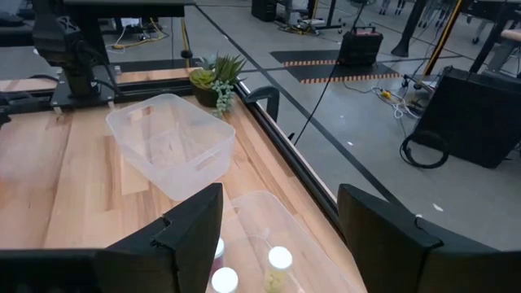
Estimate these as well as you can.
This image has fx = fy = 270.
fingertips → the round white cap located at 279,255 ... 21.0 cm.
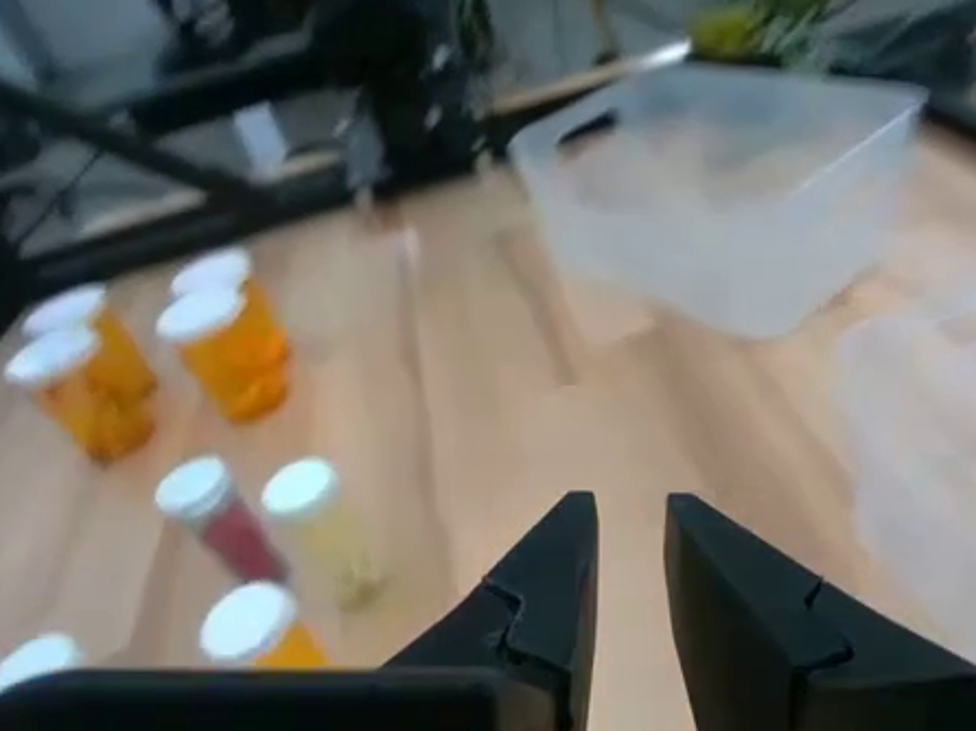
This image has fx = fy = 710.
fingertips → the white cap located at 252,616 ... 16.0 cm.
